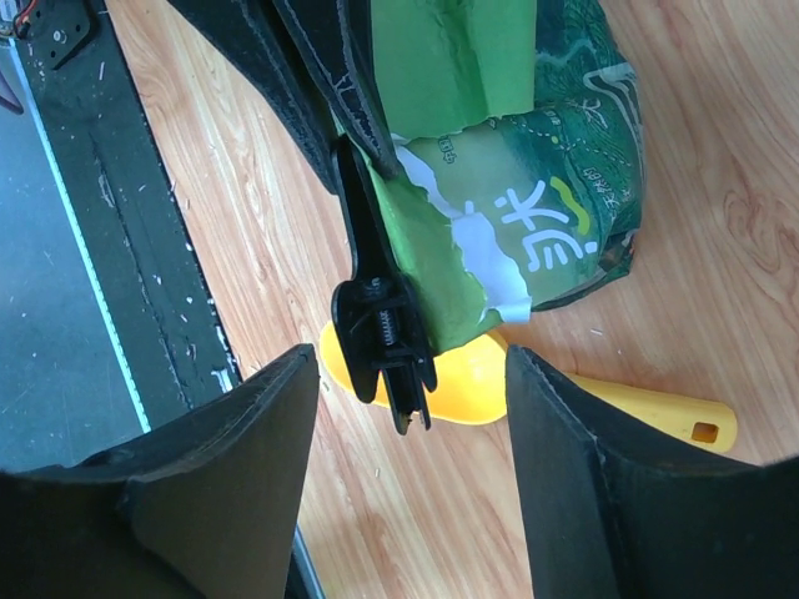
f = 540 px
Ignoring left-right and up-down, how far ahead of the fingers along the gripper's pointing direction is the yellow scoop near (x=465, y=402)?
0.073 metres

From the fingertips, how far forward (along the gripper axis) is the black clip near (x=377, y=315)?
0.006 metres

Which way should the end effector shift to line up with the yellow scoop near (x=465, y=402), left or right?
right

